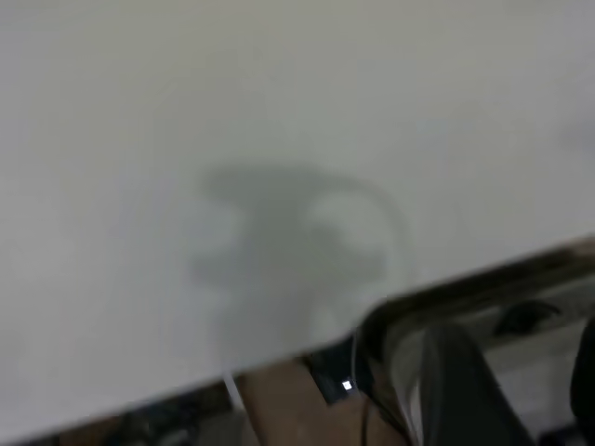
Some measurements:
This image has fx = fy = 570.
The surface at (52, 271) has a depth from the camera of 20 in.
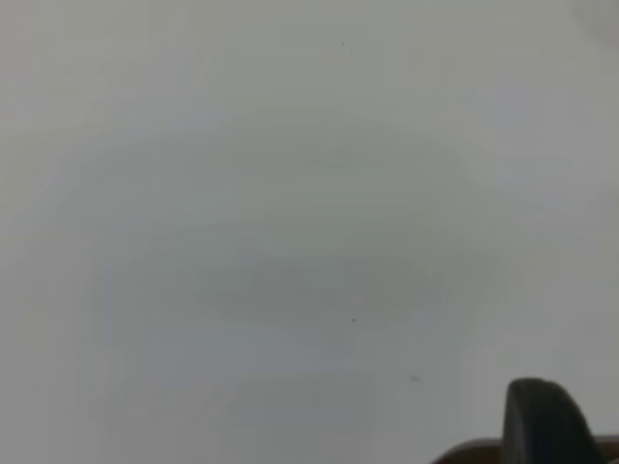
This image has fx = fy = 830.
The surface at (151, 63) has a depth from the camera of 23 in.
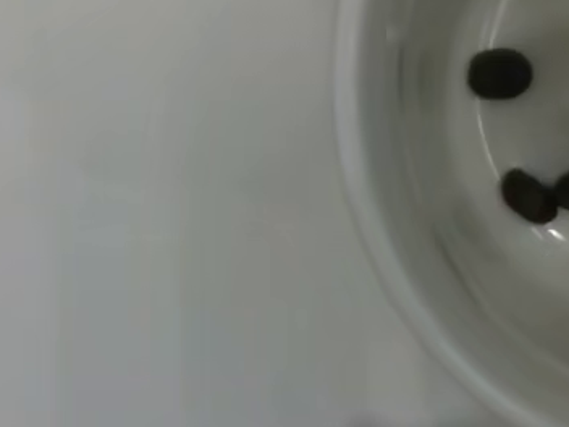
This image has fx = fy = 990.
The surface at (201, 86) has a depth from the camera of 8 in.
